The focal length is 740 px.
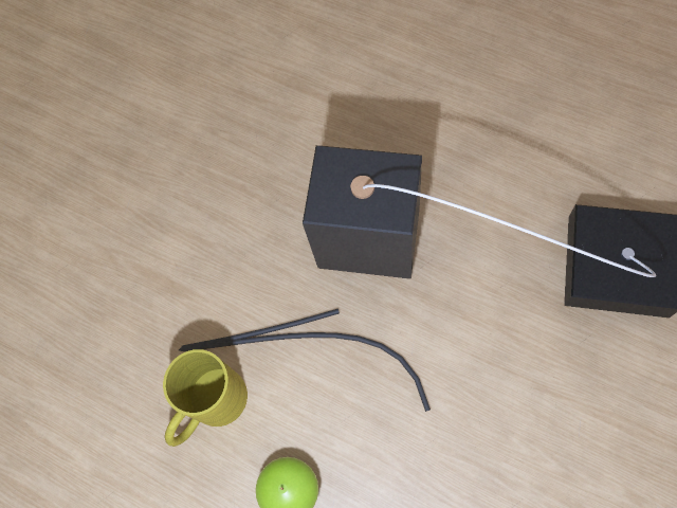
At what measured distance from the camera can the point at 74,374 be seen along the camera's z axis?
90.2 cm

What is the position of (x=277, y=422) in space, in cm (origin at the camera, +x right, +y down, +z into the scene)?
(-7.1, 19.8, 86.2)

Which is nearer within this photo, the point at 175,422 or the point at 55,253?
the point at 175,422

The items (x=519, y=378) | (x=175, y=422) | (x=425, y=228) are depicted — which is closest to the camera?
(x=175, y=422)

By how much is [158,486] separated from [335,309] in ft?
0.95

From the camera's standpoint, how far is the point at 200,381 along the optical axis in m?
0.88

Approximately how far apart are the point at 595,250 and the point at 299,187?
1.224ft

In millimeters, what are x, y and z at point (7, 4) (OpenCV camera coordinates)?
(-494, -373, 1101)

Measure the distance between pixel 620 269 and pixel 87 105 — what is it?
736 millimetres

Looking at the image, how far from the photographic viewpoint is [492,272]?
35.46 inches

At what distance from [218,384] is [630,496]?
48.1 centimetres

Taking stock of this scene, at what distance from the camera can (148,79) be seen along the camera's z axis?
1.03 m

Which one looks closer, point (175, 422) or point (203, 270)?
point (175, 422)

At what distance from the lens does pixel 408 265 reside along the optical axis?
0.85 metres

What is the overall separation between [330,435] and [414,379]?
117mm

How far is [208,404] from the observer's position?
872mm

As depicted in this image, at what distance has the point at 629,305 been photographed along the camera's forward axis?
0.84 meters

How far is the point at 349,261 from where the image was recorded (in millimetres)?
876

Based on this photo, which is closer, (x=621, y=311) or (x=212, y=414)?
(x=212, y=414)

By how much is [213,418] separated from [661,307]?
516 mm

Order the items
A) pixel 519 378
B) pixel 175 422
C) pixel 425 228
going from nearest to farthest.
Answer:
pixel 175 422 < pixel 519 378 < pixel 425 228

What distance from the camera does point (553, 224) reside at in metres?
0.91

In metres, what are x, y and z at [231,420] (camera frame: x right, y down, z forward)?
(-0.125, 0.194, 0.857)
